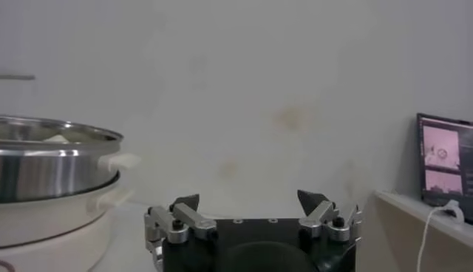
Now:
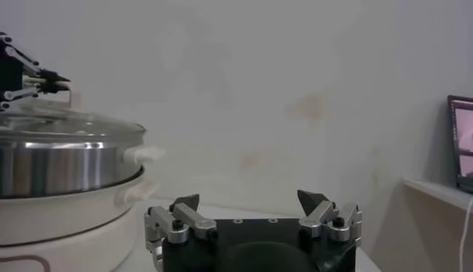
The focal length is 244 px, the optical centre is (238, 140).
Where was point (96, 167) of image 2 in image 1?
[69, 174]
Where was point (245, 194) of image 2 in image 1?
[223, 201]
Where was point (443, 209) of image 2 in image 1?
[410, 220]
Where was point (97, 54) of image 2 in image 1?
[82, 57]
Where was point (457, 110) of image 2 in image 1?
[424, 127]
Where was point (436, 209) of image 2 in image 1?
[403, 220]
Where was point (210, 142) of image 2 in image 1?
[191, 148]
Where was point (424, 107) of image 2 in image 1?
[395, 123]
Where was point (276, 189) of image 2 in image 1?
[254, 197]
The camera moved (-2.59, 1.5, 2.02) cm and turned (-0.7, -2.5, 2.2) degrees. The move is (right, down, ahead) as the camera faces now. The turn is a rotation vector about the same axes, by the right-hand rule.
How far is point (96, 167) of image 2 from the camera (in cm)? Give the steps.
In image 1: (69, 174)
Lens distortion: small
Corrected for the turn = (69, 174) rotated by (0.7, 2.5, -2.2) degrees = (86, 176)
Parallax in x = 86 - 96 = -10 px
Pixels from centre = 86 - 238 = -152 px
Depth = (focal length * move right - pixels from centre * move ahead) / parallax = (244 * (-2.59) - (-152) * 2.02) / (-10) = (-631.96 - (-307.04)) / (-10) = -324.92 / (-10) = 32.5 cm
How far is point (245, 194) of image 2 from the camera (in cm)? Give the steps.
In image 1: (223, 201)
Lens distortion: small
Corrected for the turn = (223, 201) rotated by (0.7, 2.5, -2.2) degrees = (236, 198)
Parallax in x = 236 - 245 = -9 px, too small to triangulate
Depth by eye ~ 71.4 cm
